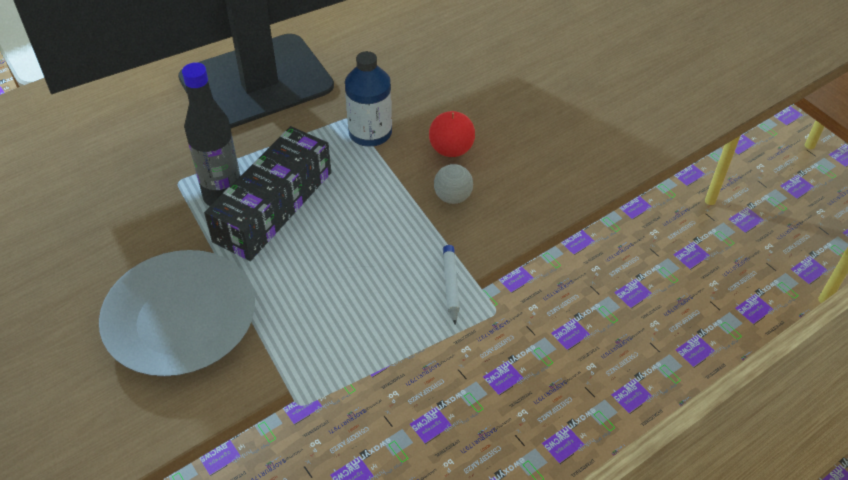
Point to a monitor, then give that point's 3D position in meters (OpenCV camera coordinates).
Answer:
(178,27), at (-0.362, -0.314, 1.348)

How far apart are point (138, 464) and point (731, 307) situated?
153.2 cm

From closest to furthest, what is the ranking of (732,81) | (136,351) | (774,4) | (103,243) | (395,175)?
(136,351) < (103,243) < (395,175) < (732,81) < (774,4)

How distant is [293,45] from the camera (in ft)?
5.07

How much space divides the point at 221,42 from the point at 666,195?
1305 millimetres

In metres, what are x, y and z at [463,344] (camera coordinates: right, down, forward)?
(0.090, 0.239, 2.091)

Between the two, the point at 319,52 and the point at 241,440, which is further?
the point at 241,440

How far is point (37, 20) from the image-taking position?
4.037ft

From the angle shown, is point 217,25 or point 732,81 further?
point 732,81

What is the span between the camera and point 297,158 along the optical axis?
1294 millimetres

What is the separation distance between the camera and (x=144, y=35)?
4.358 ft

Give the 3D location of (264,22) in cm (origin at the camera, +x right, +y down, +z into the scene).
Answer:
(-24.2, -33.0, 138.6)

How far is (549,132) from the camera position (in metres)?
1.43

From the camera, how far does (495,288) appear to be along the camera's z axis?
2.19 metres

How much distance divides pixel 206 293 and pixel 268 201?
0.15m

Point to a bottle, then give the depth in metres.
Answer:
(208,136), 1.212 metres

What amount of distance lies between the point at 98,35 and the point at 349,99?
1.195ft

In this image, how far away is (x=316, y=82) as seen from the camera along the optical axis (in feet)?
4.87

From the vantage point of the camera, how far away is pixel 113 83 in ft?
4.90
